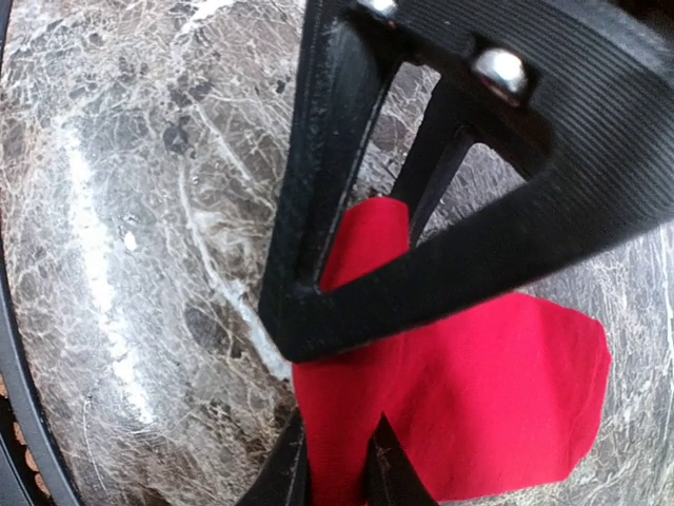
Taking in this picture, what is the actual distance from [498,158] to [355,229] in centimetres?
7.3

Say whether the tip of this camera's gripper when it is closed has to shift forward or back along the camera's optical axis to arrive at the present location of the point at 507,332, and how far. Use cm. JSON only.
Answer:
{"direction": "forward", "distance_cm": 3.2}

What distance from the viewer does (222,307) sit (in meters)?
0.088

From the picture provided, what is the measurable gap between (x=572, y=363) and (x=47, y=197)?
0.191m

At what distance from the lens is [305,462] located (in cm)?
7.1

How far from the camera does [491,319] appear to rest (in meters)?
0.111

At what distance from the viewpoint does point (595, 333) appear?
0.129m

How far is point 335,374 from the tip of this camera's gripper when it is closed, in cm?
1.5

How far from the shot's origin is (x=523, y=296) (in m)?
0.116

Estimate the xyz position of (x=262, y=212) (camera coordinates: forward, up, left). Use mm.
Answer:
(92, 11, 16)

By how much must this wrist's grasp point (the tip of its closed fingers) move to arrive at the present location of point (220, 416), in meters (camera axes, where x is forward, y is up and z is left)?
(0.006, -0.013, 0.029)

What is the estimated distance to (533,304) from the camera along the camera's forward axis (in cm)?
11.7

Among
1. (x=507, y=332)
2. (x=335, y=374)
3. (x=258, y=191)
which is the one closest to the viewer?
(x=335, y=374)

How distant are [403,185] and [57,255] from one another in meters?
0.092

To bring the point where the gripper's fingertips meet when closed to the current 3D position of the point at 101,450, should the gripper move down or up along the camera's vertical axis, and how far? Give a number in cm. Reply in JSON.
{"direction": "down", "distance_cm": 2.4}

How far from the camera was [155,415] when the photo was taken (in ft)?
0.266

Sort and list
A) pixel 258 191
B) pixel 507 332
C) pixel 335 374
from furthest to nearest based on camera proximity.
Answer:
pixel 507 332, pixel 258 191, pixel 335 374

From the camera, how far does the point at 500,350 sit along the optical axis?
11.1 cm

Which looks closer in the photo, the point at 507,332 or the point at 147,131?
the point at 147,131

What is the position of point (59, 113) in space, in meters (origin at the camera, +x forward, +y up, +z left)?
(0.075, 0.038, 0.073)

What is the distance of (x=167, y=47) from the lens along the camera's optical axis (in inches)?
3.32

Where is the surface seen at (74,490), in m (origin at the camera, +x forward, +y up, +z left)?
(0.071, -0.069, 0.073)

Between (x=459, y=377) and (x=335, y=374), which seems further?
(x=459, y=377)

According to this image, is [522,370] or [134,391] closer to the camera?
[134,391]

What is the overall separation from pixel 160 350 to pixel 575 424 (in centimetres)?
16.7

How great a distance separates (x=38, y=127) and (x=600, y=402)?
24.0 centimetres
